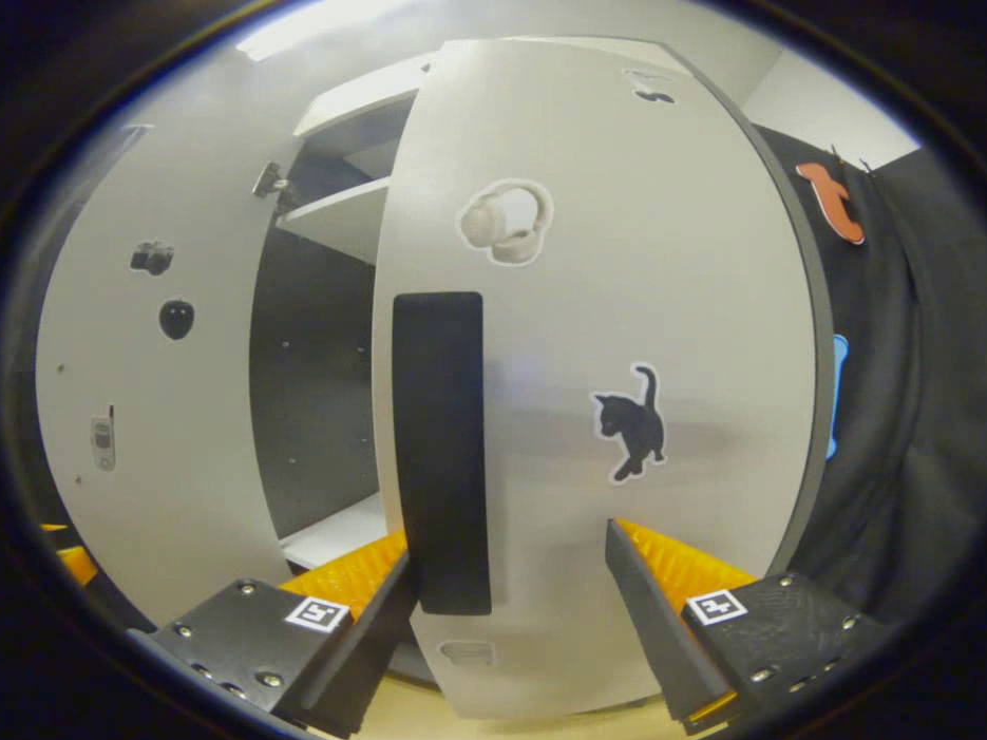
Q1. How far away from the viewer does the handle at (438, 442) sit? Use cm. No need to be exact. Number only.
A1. 11

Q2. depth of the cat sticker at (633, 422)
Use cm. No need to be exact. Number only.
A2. 15

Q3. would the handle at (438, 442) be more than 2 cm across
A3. yes

